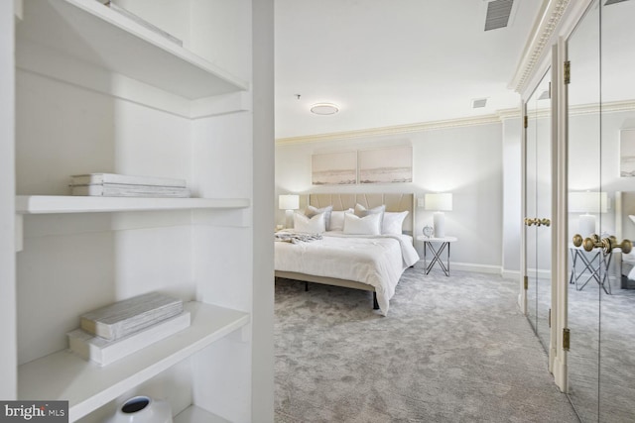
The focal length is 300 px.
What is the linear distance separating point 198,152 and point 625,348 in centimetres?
187

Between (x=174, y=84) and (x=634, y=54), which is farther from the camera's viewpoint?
(x=634, y=54)

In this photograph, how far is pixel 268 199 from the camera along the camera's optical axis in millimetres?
1104

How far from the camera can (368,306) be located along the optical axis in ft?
10.7

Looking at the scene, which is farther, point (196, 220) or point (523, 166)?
point (523, 166)

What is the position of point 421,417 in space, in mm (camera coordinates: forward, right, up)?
(1632, 562, -1119)

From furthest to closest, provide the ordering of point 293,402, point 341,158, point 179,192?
1. point 341,158
2. point 293,402
3. point 179,192

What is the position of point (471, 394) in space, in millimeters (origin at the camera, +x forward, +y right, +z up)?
(1816, 931, -1108)

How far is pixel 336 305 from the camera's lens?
10.8 ft

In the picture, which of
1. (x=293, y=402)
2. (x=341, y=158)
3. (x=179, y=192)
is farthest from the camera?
(x=341, y=158)

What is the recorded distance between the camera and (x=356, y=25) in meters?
2.25

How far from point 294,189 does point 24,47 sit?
5545 mm

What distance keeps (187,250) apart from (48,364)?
487 mm

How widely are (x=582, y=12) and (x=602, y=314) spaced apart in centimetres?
153

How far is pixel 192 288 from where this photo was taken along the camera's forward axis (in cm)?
113

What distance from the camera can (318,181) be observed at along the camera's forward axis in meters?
5.91

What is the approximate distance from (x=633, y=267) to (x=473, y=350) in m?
1.41

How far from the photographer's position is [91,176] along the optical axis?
68cm

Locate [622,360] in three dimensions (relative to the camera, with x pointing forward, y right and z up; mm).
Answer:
(1252, 1269, -619)

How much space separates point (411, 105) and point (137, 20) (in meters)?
3.94

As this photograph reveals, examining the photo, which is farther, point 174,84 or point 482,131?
point 482,131

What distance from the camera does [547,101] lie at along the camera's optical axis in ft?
7.08

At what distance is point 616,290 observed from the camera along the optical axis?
4.21ft
